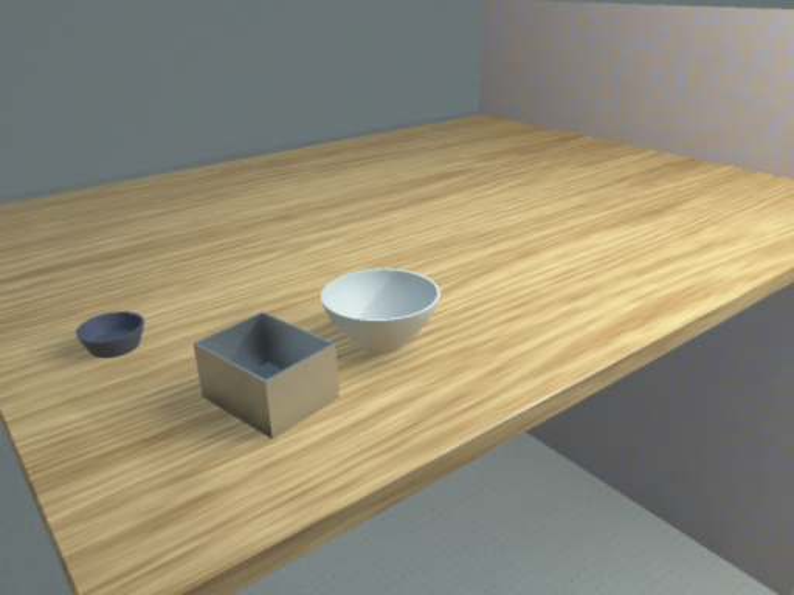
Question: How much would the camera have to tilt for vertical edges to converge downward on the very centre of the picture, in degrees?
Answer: 64

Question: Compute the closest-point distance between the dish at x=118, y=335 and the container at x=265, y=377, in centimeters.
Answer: 12.8

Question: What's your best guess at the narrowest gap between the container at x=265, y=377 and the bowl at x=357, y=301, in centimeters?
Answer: 4.2

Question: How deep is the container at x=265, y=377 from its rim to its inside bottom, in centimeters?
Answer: 5.9

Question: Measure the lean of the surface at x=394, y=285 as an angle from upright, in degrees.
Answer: 26

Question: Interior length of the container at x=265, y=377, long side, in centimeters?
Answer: 10.2

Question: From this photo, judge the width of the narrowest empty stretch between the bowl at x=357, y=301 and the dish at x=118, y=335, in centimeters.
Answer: 20.5

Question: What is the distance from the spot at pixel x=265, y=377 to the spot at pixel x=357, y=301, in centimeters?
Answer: 14.5

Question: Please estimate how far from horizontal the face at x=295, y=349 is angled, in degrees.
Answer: 90

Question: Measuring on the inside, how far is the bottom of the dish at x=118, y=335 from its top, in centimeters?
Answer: 1.9

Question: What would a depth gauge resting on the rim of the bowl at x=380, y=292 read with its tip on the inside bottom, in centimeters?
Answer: 6.1

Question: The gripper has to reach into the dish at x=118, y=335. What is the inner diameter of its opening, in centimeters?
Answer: 6.5

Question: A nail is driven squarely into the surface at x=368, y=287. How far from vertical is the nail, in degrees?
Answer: 64

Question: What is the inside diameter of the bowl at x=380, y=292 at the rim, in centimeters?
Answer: 12.3

